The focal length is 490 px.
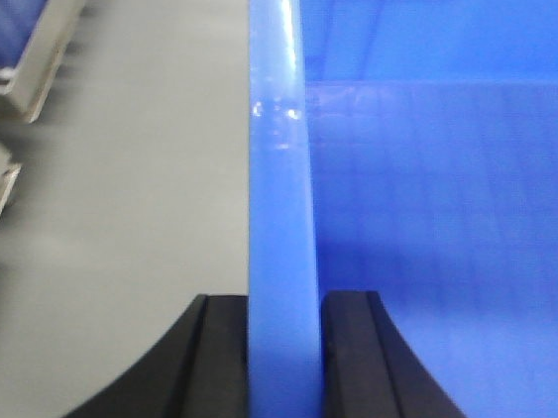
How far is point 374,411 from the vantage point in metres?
0.08

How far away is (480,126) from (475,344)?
0.447 feet

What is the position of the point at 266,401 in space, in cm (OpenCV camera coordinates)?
(-0.2, 3.5, 9.2)

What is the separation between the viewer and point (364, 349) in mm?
92

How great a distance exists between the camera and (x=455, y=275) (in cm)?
28.4

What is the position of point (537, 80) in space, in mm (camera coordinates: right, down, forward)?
(173, -86, 330)

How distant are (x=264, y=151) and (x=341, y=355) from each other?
0.06m

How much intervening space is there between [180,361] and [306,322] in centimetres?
2.7

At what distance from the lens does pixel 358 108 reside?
0.32 meters

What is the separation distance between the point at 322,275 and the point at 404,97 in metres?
0.13

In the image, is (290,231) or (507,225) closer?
(290,231)

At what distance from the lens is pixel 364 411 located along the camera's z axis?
0.08 meters

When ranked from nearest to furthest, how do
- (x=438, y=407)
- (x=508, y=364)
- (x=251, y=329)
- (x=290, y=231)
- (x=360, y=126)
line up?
(x=438, y=407), (x=251, y=329), (x=290, y=231), (x=508, y=364), (x=360, y=126)

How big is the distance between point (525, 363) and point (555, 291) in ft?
0.15

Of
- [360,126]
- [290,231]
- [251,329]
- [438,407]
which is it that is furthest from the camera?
[360,126]

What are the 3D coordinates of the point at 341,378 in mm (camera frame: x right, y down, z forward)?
(10, 28, 84)

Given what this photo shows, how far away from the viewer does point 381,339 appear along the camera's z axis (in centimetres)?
9.5

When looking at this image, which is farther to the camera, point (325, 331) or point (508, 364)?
point (508, 364)

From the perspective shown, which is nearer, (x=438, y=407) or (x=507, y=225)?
(x=438, y=407)

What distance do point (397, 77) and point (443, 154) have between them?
5.9cm

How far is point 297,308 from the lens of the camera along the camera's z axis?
10.1cm

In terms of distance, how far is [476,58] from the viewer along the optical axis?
1.021 ft

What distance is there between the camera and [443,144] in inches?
12.26
